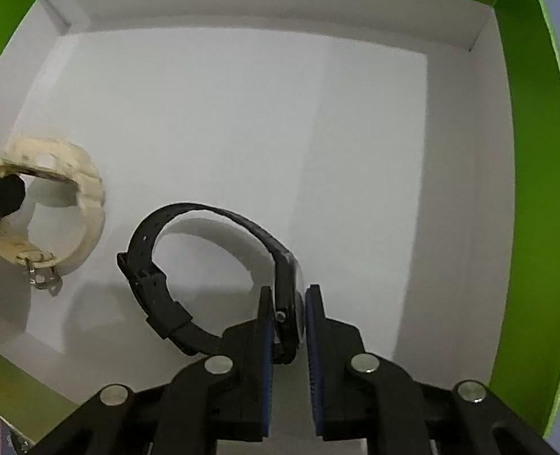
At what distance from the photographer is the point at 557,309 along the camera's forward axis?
6.5 centimetres

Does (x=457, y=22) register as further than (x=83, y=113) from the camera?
No

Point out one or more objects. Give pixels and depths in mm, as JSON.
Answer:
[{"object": "cream watch", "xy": [71, 179], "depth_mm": 128}, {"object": "black watch", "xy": [195, 269], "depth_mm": 146}]

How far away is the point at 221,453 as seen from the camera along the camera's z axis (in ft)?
0.420

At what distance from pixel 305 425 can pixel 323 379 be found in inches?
2.70

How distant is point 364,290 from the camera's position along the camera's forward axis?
13.6 centimetres

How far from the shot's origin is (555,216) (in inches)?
2.87

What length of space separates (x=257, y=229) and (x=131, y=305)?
7.1 centimetres

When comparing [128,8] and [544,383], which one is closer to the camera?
[544,383]

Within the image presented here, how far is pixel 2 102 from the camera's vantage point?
0.160 meters

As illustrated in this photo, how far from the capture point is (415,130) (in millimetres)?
146

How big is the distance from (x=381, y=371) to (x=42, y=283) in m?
0.165

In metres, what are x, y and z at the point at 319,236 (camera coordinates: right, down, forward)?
(0.016, 0.004, 0.143)

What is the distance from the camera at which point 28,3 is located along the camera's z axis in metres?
0.146

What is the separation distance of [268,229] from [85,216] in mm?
82

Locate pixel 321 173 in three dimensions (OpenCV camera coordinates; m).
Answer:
(0.018, -0.023, 0.148)

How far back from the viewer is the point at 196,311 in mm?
142

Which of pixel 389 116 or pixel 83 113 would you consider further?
pixel 83 113
